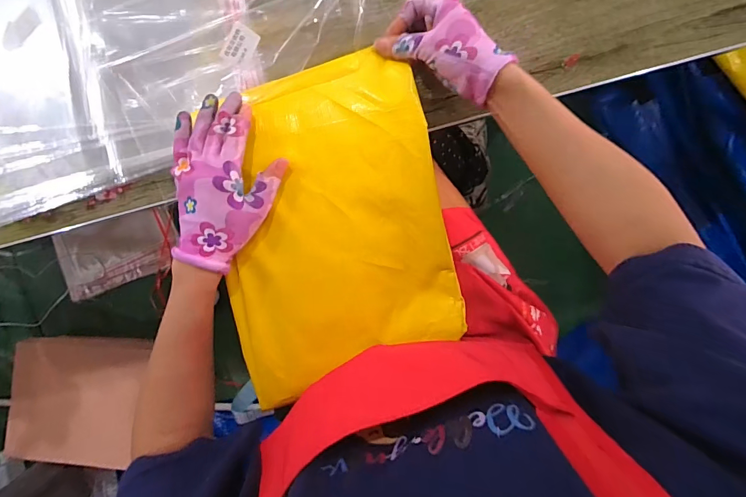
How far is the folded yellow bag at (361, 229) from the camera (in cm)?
40.4
